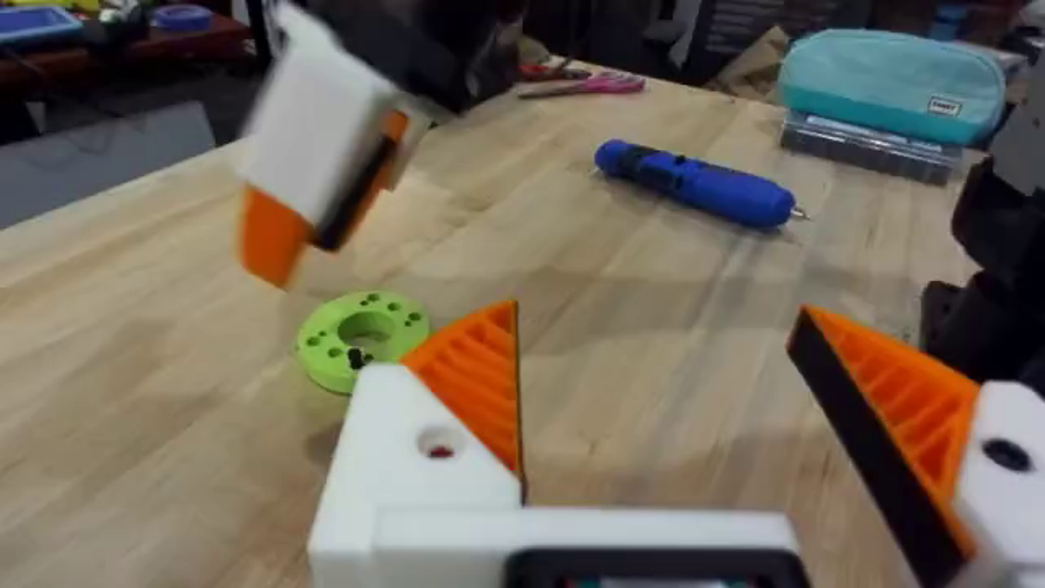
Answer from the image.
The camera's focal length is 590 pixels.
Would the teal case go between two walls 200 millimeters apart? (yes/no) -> yes
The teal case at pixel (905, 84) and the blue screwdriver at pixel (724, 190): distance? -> 313 millimeters
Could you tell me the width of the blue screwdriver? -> 45 millimeters
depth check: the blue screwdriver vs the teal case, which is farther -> the teal case
